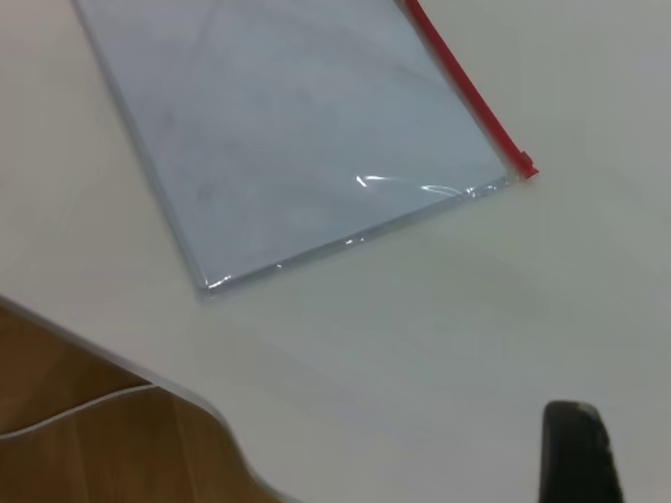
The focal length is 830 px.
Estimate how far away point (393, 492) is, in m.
0.46
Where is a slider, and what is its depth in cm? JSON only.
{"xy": [523, 162], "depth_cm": 58.0}
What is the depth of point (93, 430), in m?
1.17
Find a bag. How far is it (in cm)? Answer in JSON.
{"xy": [284, 101], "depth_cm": 58.0}
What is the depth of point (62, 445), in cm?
115.4
